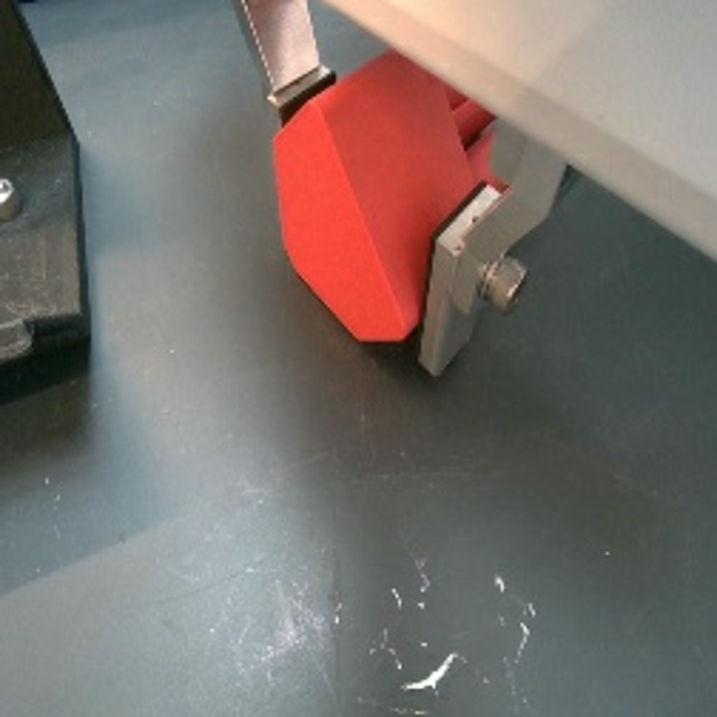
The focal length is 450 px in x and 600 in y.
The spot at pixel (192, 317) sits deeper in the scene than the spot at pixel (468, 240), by 1.5in.
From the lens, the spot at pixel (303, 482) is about 5.0in away.
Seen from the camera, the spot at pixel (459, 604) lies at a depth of 4.5in.
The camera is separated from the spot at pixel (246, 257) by 6.2in.
